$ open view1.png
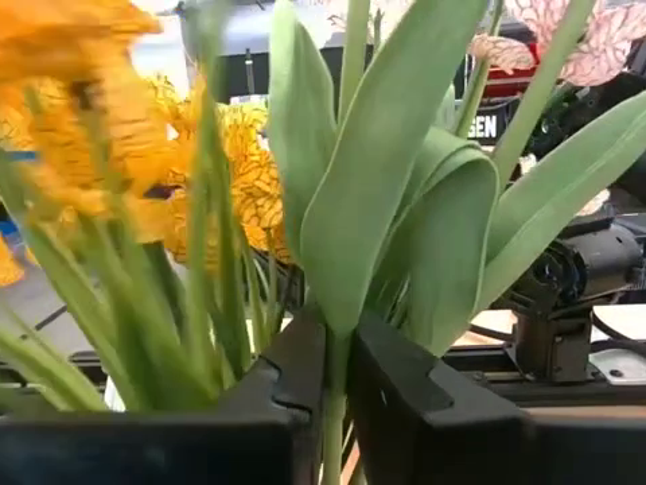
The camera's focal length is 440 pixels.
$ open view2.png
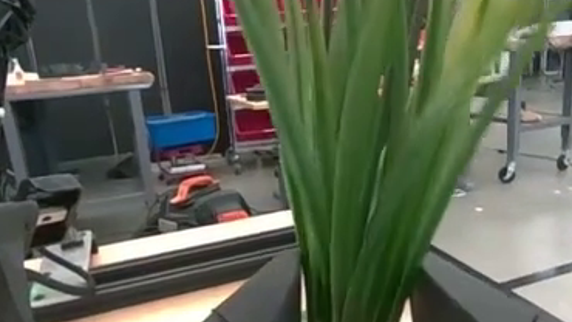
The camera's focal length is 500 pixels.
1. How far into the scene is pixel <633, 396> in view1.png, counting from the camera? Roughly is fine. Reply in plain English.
It's about 37 centimeters away.
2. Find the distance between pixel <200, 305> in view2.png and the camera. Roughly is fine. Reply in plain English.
The depth is 47 centimeters.
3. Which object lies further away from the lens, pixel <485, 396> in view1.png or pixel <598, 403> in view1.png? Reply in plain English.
That's pixel <598, 403> in view1.png.
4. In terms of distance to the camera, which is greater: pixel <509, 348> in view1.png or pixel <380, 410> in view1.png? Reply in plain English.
That would be pixel <509, 348> in view1.png.
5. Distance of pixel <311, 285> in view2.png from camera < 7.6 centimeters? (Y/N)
N
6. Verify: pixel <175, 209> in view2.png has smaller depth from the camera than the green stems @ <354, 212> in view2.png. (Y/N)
N
